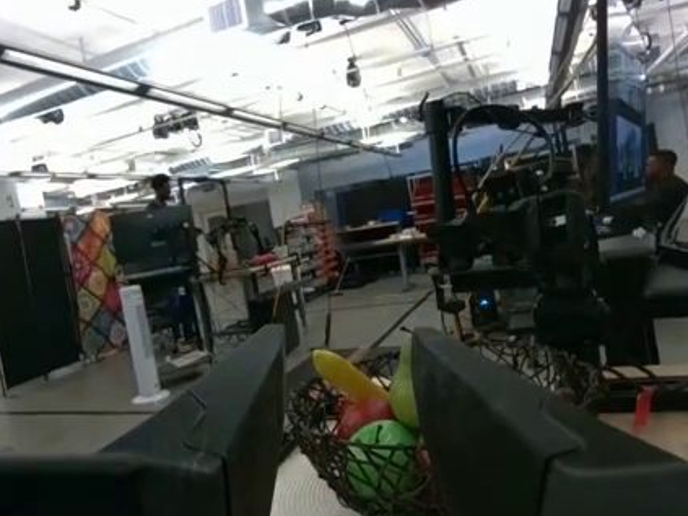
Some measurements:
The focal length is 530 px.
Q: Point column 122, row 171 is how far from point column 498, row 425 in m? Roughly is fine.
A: Around 5.3 meters, point to point.
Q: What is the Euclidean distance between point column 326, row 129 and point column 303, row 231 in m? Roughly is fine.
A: I'd say 1.0 meters.
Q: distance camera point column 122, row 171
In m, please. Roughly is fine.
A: About 4.9 meters from the camera.
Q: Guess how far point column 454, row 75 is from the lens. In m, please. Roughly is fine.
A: Around 5.0 meters.
